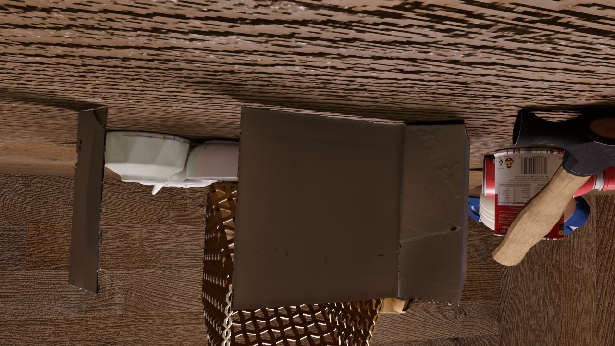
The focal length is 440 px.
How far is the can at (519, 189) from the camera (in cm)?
60.4
